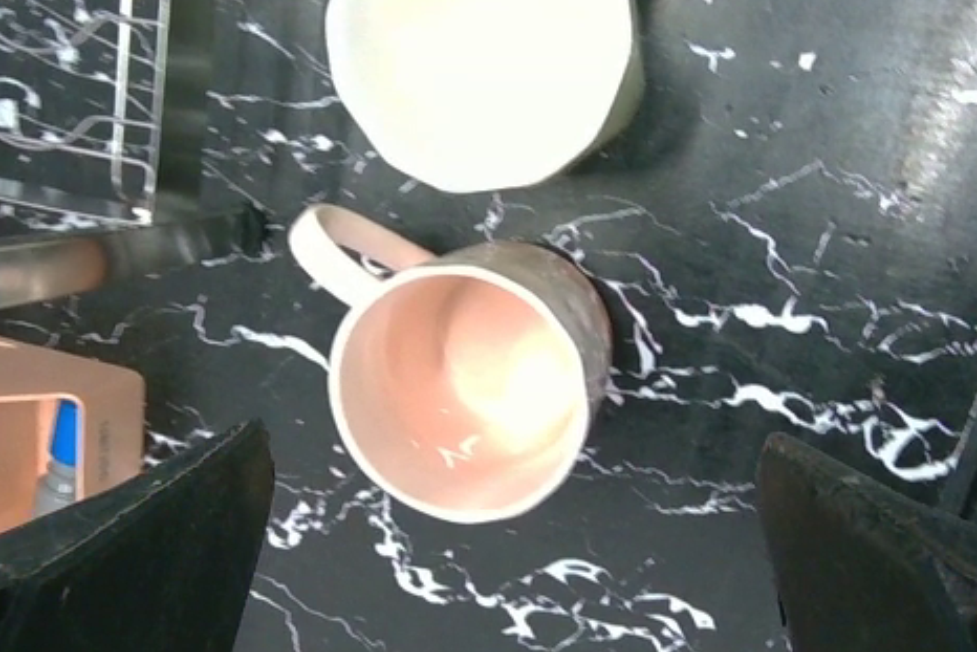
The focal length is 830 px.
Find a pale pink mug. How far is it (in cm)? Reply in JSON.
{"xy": [472, 353], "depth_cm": 35.3}
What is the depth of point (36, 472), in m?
0.422
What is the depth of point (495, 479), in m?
0.300
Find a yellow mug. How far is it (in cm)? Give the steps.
Location: (481, 15)
Opposite edges: (325, 24), (633, 9)
Size in the image = sqrt((633 - 325)^2 + (24 - 9)^2) = 308 px
Real size: about 8.3 cm
Distance from the camera = focal length * real size / size in the image = 830 * 8.3 / 308 = 22.4 cm
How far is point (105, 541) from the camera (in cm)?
9.3
